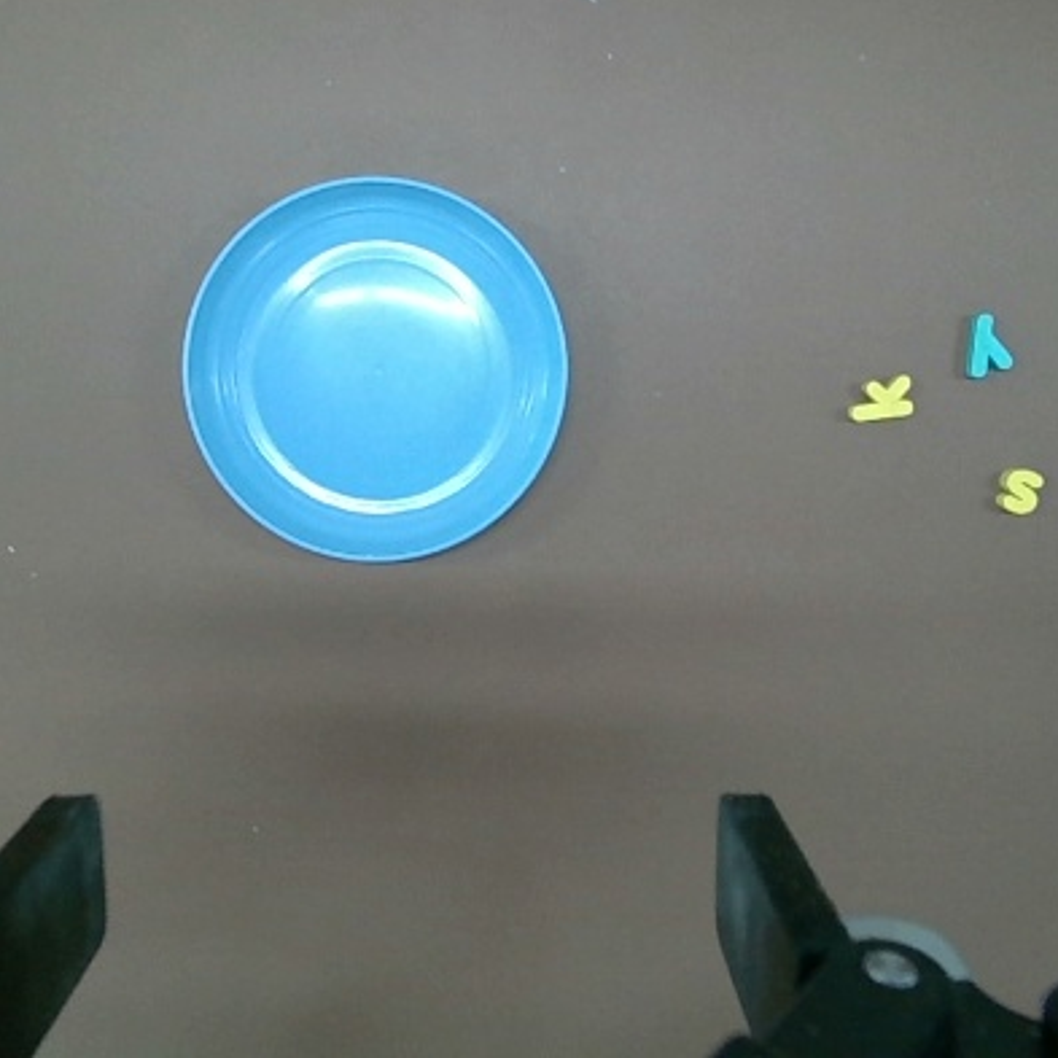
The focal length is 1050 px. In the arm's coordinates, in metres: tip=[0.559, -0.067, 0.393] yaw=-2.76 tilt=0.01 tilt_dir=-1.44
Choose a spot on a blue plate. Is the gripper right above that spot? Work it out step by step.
Blue plate: at (372, 337)
Spot straight below the gripper: (459, 485)
Offset right in the image ≈ -0.044 m
Offset up in the image ≈ 0.079 m
Image right, in the arm's axes = (cos(yaw), sin(yaw)) = (cos(-2.76), sin(-2.76)) = (-0.928, -0.372)
Image up, in the arm's axes = (-sin(yaw), cos(yaw)) = (0.372, -0.928)
Move = offset right × image right + offset up × image up = -0.044 × (-0.928, -0.372) + 0.079 × (0.372, -0.928) = (0.070, -0.057) m
New position = tip + move = (0.559, -0.067) + (0.070, -0.057) = (0.629, -0.124) m
Length of the move = √(0.070² + (-0.057)²) = 0.090 m
Lined up (within 0.02 m)? 0.090 ≥ 0.02, so no
